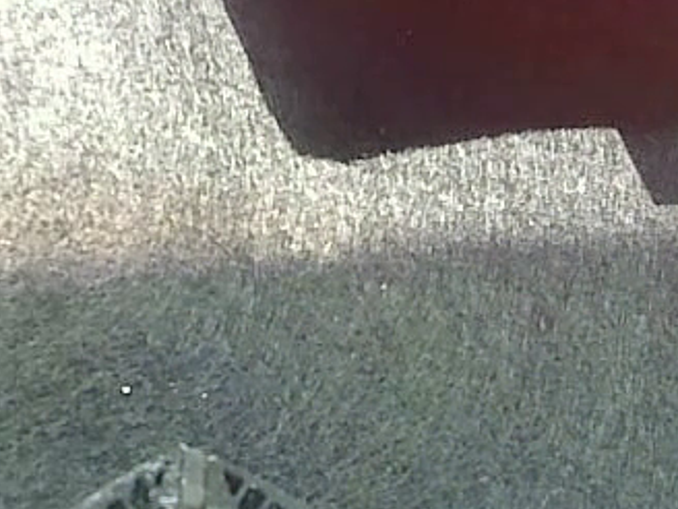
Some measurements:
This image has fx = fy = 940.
From where this photo was taken, how far away is pixel (158,365)? Report lengths in cm. Answer: 15.2 centimeters
In this picture, how far from the camera is pixel (399,152)? Report lengths in cm. Answer: 17.7 centimeters
For the log: distance between pixel (158,365) and pixel (575,139)? Report lengths in cm. Answer: 9.3 centimeters
